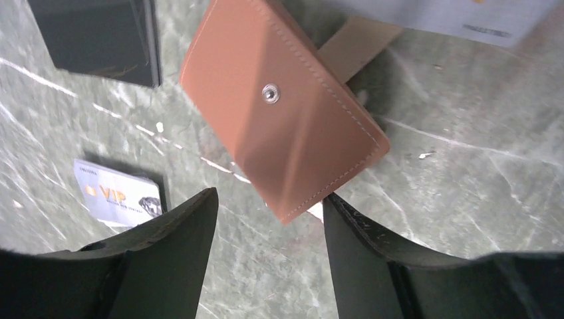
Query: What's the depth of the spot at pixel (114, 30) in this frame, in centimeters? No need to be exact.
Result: Roughly 18 cm.
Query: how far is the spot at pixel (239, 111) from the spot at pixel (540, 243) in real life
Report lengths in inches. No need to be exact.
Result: I'd say 7 in.
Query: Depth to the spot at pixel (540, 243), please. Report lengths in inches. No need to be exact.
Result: Roughly 6 in from the viewpoint.
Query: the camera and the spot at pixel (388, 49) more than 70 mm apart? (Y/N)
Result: Y.
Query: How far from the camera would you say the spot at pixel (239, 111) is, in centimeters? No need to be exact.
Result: Estimated at 15 cm.
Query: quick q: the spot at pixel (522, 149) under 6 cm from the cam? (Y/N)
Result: N.
